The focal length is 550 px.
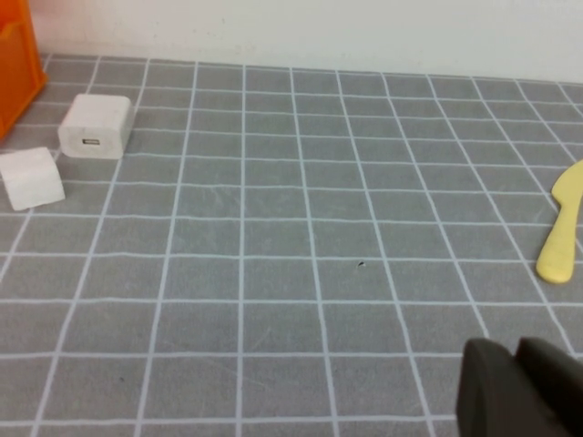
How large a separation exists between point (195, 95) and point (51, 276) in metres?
0.26

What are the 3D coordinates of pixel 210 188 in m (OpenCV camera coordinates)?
(-0.062, -0.033, 0.431)

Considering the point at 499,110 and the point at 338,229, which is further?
the point at 499,110

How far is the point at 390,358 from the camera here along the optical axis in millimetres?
326

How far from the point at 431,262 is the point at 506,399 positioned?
30.9 centimetres

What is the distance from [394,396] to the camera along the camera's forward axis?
308 millimetres

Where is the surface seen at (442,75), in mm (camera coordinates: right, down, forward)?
(170, -174, 622)

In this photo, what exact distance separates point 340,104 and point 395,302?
26.2cm

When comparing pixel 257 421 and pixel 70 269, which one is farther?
pixel 70 269

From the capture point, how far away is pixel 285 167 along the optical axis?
46.0 centimetres

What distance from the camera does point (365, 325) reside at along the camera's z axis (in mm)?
342

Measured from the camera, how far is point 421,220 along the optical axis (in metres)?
0.42

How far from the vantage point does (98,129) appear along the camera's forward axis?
431mm

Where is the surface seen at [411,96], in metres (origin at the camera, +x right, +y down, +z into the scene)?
(0.126, -0.139, 0.576)

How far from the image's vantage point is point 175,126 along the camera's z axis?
493mm

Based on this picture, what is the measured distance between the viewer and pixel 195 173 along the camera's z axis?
443mm

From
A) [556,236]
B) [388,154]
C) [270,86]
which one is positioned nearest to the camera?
[556,236]

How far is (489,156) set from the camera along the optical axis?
0.51 m

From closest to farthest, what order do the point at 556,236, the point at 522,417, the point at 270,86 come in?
the point at 522,417, the point at 556,236, the point at 270,86

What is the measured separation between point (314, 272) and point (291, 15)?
32.3 centimetres

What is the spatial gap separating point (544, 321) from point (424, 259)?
8.5 cm

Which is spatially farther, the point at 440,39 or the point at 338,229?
the point at 440,39

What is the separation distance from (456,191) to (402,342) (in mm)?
174
